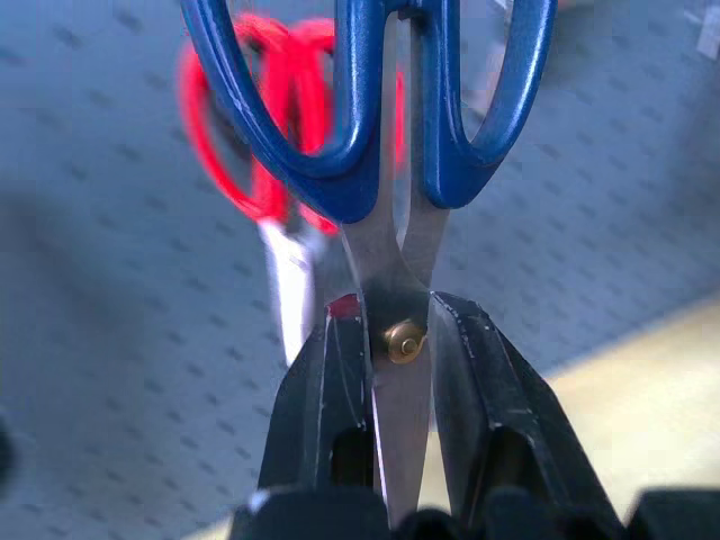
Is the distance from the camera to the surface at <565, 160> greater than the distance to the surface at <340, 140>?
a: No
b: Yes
b
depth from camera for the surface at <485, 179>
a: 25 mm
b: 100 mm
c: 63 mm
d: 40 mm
b
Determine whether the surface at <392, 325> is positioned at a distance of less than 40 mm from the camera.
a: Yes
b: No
b
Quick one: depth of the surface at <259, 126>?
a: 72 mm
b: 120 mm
a
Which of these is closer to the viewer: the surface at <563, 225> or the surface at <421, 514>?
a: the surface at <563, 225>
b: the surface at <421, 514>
b
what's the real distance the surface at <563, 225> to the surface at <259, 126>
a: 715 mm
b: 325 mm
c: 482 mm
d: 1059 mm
b
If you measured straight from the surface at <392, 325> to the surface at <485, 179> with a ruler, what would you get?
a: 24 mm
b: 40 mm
b
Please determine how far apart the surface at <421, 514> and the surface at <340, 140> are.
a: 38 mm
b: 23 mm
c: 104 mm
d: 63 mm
d
